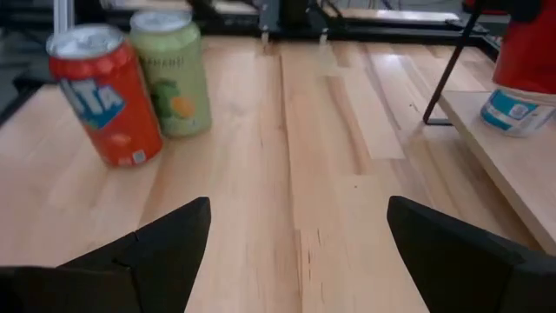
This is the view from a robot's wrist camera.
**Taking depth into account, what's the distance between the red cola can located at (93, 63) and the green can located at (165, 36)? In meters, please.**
0.064

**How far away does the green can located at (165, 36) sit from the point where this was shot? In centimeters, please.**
24.5

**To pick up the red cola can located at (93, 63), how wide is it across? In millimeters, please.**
65

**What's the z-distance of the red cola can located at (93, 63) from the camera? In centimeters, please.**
21.3

